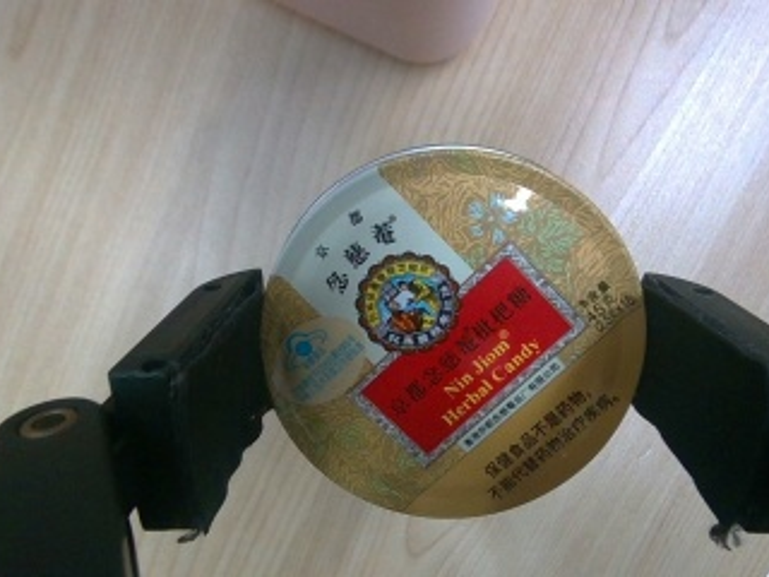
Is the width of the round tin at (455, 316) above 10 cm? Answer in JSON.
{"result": false}

